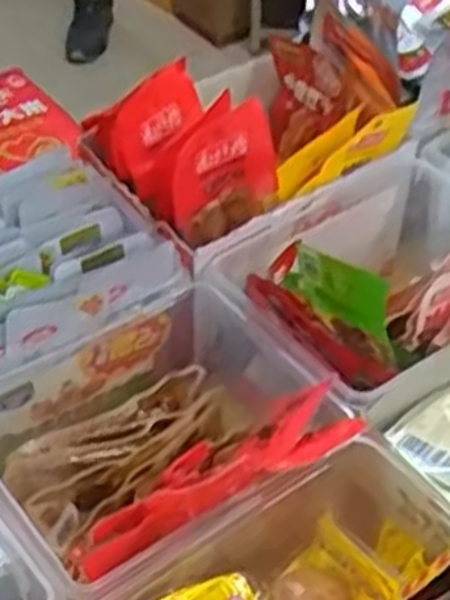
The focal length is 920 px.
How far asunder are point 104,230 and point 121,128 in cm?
7.0

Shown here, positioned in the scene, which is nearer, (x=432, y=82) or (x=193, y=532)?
(x=193, y=532)

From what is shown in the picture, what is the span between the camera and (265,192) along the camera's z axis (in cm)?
64.9

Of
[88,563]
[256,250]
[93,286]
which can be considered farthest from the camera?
[256,250]

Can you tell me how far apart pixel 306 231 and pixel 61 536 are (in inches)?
10.79

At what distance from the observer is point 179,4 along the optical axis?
254.2 cm

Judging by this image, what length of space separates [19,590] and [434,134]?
45.0 cm

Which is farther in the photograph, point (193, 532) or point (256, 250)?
point (256, 250)

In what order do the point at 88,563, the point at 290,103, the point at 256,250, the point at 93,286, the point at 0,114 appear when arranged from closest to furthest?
the point at 88,563 < the point at 93,286 < the point at 256,250 < the point at 290,103 < the point at 0,114

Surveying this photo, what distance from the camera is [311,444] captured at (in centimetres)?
50.1

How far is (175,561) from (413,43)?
17.19 inches

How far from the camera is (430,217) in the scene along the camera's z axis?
75.2 cm

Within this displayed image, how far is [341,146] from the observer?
0.661 metres

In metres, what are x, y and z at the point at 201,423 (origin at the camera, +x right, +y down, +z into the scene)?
(-0.016, 0.081, 0.603)

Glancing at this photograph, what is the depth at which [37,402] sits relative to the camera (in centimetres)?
60.1

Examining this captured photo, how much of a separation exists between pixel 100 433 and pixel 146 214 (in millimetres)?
156

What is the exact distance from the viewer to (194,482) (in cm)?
47.5

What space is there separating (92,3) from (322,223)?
76.65 inches

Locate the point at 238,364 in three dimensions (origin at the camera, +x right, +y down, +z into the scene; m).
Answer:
(0.009, 0.047, 0.671)

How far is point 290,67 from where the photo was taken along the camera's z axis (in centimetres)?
76.9

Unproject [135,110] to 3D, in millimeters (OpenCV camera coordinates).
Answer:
(-62, -126, 651)

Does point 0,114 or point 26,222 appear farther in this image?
point 0,114

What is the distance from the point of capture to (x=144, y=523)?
463 mm
